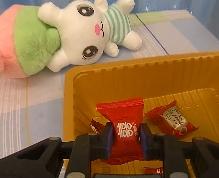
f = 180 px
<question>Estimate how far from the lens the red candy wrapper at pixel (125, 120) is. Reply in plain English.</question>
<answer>The red candy wrapper at pixel (125, 120) lies at roughly 153 mm from the camera.</answer>
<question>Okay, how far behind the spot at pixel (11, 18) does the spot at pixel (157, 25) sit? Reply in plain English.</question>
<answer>The depth of the spot at pixel (157, 25) minus the depth of the spot at pixel (11, 18) comes out to 170 mm.</answer>
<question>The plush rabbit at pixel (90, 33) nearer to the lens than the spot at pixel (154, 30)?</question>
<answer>Yes.</answer>
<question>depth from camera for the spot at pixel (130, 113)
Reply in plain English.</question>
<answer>The photo places the spot at pixel (130, 113) at a depth of 156 mm.</answer>
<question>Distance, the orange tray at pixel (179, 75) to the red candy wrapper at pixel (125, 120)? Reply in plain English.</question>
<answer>distance from the orange tray at pixel (179, 75) to the red candy wrapper at pixel (125, 120) is roughly 154 mm</answer>
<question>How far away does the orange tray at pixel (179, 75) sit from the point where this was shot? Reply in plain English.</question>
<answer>The estimated depth of the orange tray at pixel (179, 75) from the camera is 262 mm.</answer>
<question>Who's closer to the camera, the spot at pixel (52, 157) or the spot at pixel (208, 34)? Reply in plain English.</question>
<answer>From the camera's viewpoint, the closer of the spot at pixel (52, 157) and the spot at pixel (208, 34) is the spot at pixel (52, 157).</answer>
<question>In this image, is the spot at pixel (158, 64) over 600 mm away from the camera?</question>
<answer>No.</answer>
